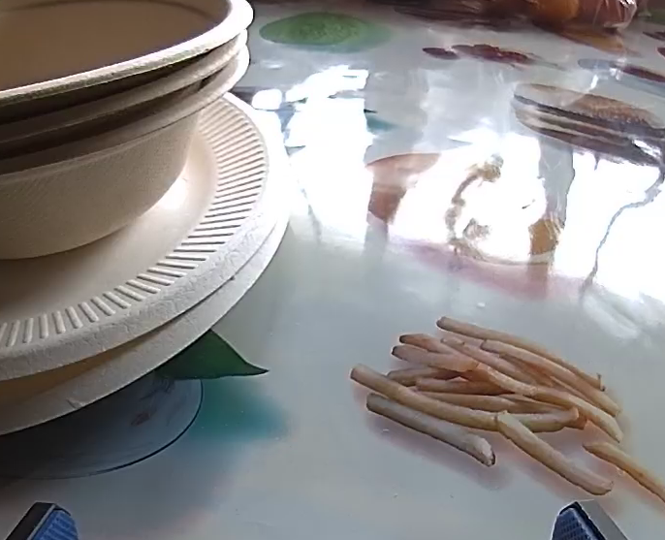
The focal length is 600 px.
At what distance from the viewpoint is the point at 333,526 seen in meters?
0.112

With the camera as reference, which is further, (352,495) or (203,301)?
(203,301)

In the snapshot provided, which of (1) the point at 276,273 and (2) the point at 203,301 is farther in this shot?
(1) the point at 276,273

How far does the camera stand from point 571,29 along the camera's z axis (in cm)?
44.1

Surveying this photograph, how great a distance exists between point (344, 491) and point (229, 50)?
0.106 meters

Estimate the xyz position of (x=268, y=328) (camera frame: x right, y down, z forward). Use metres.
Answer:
(-0.017, 0.015, 0.158)

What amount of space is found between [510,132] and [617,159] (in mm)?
51

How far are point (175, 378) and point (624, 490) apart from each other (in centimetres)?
11.1

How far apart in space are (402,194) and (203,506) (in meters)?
0.133

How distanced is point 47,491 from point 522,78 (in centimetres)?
31.2

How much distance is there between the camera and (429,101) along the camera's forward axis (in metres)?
0.283

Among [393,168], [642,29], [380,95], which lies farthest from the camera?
[642,29]

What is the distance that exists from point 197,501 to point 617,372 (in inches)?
4.42

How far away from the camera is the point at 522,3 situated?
0.437 metres

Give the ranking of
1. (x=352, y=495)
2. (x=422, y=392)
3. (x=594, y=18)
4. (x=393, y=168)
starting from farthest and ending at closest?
1. (x=594, y=18)
2. (x=393, y=168)
3. (x=422, y=392)
4. (x=352, y=495)

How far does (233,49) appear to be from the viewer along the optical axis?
141mm

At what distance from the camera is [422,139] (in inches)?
9.75

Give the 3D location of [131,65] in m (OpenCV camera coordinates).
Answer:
(-0.041, -0.043, 0.113)

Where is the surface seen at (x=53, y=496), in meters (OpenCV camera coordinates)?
(-0.062, 0.049, 0.115)

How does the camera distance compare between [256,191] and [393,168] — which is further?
[393,168]

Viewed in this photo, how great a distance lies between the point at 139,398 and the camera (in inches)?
5.41

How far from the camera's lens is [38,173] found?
114mm

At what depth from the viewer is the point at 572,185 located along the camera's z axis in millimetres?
224
